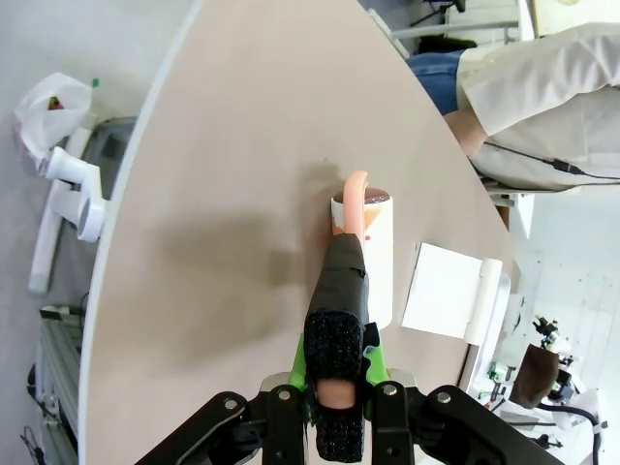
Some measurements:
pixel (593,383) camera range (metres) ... 2.485
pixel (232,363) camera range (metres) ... 0.213
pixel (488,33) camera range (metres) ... 1.962
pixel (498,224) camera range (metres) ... 0.773
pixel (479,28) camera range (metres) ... 1.762
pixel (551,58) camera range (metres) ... 0.389
